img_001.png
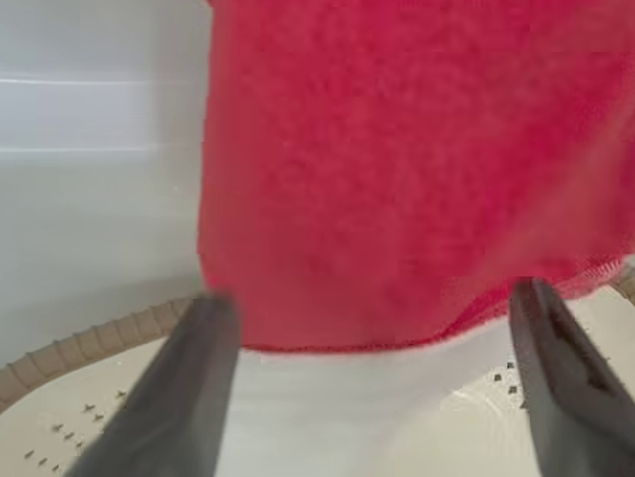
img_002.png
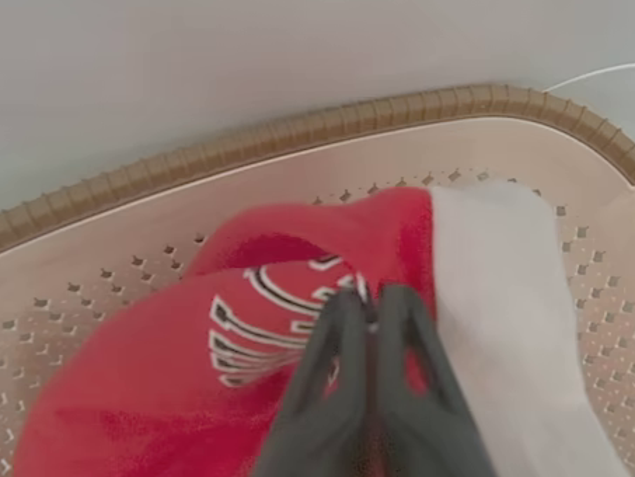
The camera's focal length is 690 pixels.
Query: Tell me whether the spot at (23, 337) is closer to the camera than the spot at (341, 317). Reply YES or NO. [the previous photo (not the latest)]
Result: NO
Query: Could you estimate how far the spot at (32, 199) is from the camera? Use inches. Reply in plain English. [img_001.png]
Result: Estimated at 7.9 in.
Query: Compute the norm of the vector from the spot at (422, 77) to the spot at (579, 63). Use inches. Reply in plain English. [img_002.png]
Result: About 2.9 in apart.
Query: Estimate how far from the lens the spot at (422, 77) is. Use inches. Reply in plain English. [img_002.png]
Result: 9.9 in from the camera.
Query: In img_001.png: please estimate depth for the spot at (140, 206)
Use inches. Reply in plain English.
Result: 8.4 in.
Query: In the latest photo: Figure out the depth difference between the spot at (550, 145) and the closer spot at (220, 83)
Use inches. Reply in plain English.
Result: 1.8 in.
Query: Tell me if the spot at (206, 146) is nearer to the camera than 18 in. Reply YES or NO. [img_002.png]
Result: YES
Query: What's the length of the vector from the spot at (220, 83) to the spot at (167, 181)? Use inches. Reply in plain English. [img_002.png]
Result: They're about 1.6 in apart.
